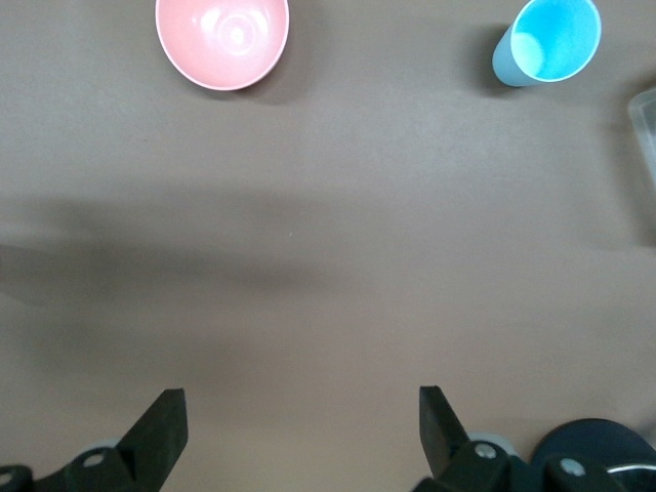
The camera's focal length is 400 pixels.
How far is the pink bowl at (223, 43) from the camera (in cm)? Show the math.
True size ≈ 12.4 cm
Edges: (162, 45), (284, 45)
Size in the image = 284 − 162 = 122 px
Distance = focal length × true size / size in the image = 400 × 12.4 / 122 = 40.7 cm
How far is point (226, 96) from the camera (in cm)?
45.0
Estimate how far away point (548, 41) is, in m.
0.41
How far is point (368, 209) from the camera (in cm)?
46.8
